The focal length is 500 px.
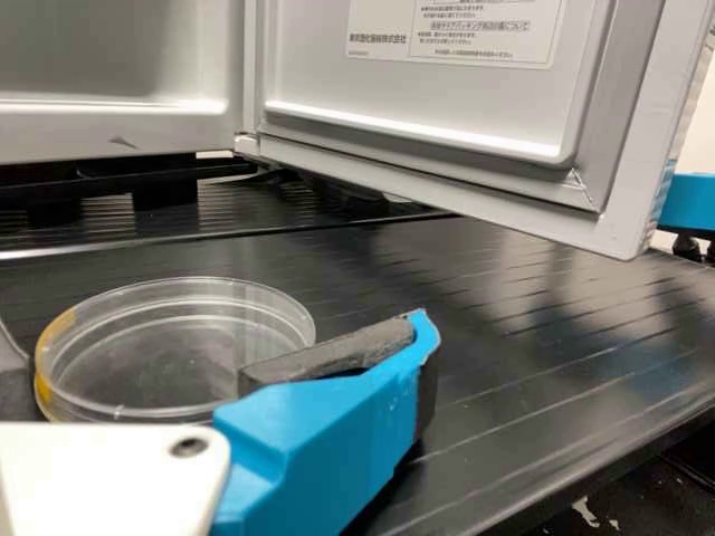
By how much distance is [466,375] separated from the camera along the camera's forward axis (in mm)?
213

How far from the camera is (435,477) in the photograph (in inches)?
6.10

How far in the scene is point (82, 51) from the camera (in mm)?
609

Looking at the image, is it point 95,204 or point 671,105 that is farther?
point 95,204

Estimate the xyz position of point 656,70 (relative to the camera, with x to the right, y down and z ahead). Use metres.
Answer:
(0.135, -0.086, 0.225)

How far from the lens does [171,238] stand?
1.190 ft

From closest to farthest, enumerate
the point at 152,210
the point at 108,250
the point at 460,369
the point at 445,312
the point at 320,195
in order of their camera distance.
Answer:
the point at 460,369 → the point at 445,312 → the point at 108,250 → the point at 152,210 → the point at 320,195

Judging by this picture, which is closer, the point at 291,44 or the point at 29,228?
the point at 29,228

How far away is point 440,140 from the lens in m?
0.312

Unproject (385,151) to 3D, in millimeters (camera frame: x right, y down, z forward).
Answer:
(23, -81, 358)

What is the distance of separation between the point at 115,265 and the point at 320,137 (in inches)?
7.53

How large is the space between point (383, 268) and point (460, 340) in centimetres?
10.0

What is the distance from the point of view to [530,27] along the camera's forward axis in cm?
26.5

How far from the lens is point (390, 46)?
34.3 centimetres

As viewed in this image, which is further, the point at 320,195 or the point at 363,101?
the point at 320,195

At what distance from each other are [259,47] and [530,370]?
37.4 cm

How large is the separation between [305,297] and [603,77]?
0.607 feet

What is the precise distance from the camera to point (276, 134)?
46.3 centimetres

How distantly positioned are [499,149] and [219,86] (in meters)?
0.319

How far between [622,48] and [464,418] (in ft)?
0.602

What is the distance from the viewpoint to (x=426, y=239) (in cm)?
40.8

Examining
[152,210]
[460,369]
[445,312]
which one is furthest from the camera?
[152,210]

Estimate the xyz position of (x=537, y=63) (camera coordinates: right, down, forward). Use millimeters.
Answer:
(97, -105, 265)
